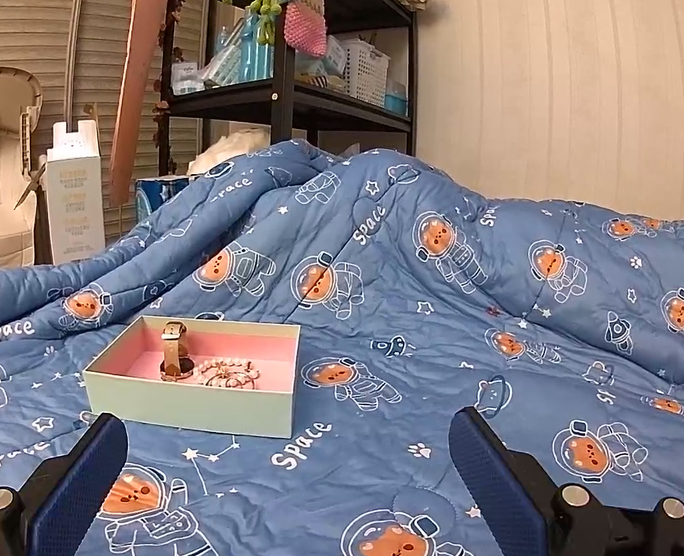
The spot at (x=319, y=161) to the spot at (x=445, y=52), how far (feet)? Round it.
3 ft
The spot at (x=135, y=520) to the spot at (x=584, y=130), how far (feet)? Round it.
5 ft
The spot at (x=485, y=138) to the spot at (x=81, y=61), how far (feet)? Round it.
5 ft
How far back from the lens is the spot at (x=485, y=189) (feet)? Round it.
5 ft
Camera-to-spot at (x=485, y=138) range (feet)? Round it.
4 ft
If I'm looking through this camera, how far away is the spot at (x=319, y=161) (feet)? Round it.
3 ft
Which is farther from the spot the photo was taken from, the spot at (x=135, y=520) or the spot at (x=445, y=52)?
the spot at (x=445, y=52)
